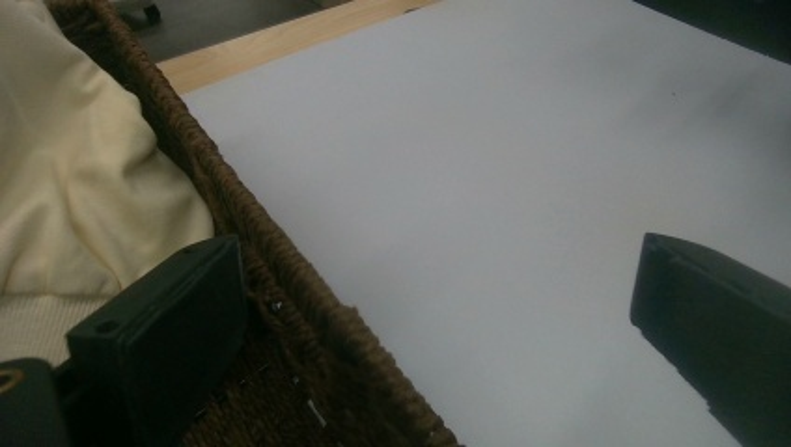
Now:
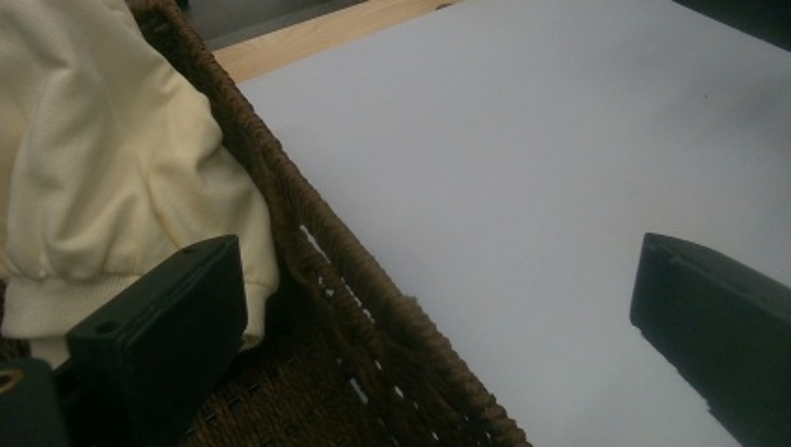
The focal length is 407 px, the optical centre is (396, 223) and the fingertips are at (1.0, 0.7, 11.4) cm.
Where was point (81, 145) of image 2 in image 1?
out of view
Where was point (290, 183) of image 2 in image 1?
[223, 186]
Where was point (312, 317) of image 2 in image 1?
[268, 333]
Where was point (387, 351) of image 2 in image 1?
[332, 368]
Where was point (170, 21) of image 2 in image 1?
[100, 17]
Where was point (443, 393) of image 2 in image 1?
[388, 416]
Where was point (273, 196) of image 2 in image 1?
[212, 202]
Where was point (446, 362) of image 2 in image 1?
[387, 380]
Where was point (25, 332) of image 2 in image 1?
out of view
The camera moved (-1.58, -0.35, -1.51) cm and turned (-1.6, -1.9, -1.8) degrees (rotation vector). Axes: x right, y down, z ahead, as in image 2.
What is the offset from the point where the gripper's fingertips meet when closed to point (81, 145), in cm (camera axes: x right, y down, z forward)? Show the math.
Match in image 1: out of view, so can't triangulate
Depth ≈ 15.4 cm
Right of the camera ≈ -12.1 cm
Down from the camera ≈ -3.0 cm
From the fingertips = (right, down, depth) - fingertips = (-12.1, -3.0, 15.4) - (1.0, 0.7, 11.4) = (-13.1, -3.7, 4.0) cm
Would closing now pinch that exact spot? no
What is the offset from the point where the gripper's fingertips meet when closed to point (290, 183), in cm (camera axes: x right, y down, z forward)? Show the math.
Match in image 1: (223, 186)
Lens distortion: small
Without the rotation = (223, 186) rotated by (1.6, 1.9, 1.8) degrees = (240, 170)
Shift in x = 240 - 290 = -50 px
Pixels from centre = 240 - 396 = -156 px
Depth = (focal length × move right - pixels from centre × move ahead) / shift = (407 × (-1.58) - (-156) × (-1.51)) / (-50) = (-643.06 - 235.56) / (-50) = -878.62 / (-50) = 17.6 cm
Right of the camera = (x - centre x) × depth / focal length = (290 - 396) × 17.6 / 407 = -4.6 cm
Down from the camera = (y - centre y) × depth / focal length = (183 - 223) × 17.6 / 407 = -1.7 cm
From the fingertips = (right, down, depth) - fingertips = (-4.6, -1.7, 17.6) - (1.0, 0.7, 11.4) = (-5.6, -2.4, 6.2) cm
Would closing now pinch that exact spot? no
